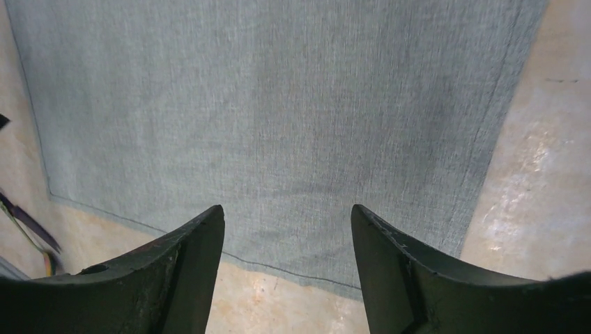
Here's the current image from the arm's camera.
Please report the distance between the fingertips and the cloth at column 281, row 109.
0.091 m

